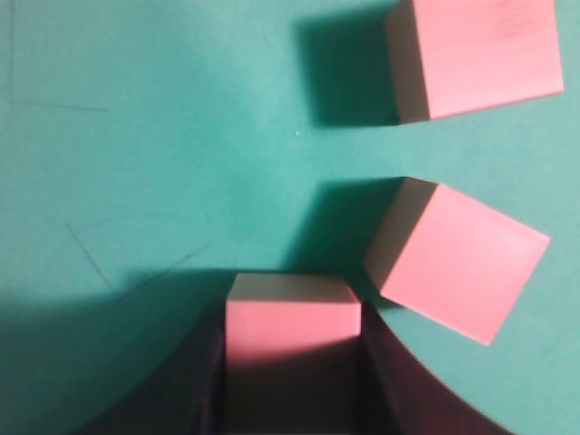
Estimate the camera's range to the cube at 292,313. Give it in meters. 0.098 metres.
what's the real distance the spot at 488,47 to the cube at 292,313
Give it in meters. 0.074 metres.
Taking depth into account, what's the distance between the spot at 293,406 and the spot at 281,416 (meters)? 0.003 metres.
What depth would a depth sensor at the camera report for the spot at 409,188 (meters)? 0.124 metres.
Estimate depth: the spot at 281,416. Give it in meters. 0.100 metres.
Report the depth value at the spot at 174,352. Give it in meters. 0.089 metres.
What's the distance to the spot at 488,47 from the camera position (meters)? 0.100 metres.
